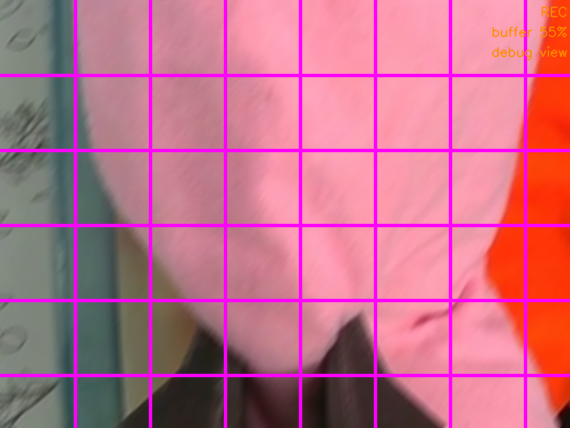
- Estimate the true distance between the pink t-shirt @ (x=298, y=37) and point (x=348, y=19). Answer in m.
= 0.010
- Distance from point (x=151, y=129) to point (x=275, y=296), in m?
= 0.029
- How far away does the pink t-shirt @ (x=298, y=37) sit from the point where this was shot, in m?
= 0.112
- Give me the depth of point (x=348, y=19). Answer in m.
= 0.117
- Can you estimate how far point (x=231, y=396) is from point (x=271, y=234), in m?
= 0.023
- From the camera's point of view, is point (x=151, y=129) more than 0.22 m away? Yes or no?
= no
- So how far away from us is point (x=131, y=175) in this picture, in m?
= 0.113
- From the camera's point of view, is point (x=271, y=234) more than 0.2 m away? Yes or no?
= no
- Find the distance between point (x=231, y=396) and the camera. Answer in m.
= 0.101
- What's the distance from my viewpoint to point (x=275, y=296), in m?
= 0.112
